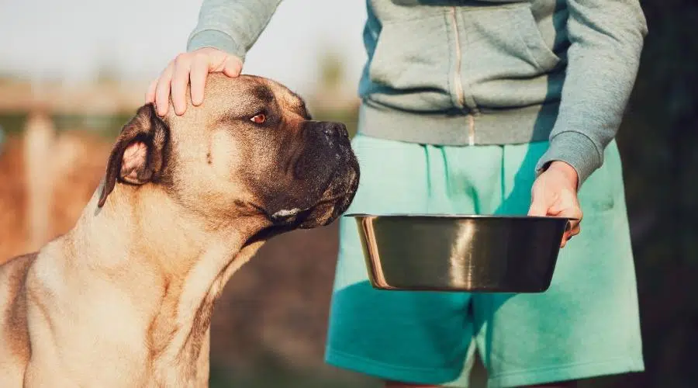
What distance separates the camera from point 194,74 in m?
2.71

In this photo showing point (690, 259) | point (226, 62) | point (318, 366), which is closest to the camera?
point (226, 62)

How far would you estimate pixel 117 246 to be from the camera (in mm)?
2752

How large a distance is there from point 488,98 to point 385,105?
1.18 ft

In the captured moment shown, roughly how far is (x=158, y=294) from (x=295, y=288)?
189 inches

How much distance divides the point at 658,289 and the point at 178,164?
9.87 ft

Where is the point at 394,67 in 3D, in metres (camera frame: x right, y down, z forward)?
(0.14, -0.39, 2.90)

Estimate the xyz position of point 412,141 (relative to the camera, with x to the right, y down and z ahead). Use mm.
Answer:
(204, -167, 2959)

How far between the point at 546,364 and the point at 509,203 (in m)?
0.50

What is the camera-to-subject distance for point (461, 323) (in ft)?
9.63

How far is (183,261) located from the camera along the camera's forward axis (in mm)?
2863

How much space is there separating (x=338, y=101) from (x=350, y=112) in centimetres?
15

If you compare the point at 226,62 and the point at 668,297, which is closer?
the point at 226,62

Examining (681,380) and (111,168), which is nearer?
(111,168)

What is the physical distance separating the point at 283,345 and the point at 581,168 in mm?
5287

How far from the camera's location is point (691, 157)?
4668 mm

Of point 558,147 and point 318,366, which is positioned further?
point 318,366

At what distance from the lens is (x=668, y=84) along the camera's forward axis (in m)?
4.72

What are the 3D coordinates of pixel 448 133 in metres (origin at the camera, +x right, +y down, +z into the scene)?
(0.31, -0.19, 2.92)

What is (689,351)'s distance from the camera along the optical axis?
189 inches

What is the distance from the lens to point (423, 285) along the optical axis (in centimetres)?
238

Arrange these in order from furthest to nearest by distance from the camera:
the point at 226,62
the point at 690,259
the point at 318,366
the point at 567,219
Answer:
1. the point at 318,366
2. the point at 690,259
3. the point at 226,62
4. the point at 567,219

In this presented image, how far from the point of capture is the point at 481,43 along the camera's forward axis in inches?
113
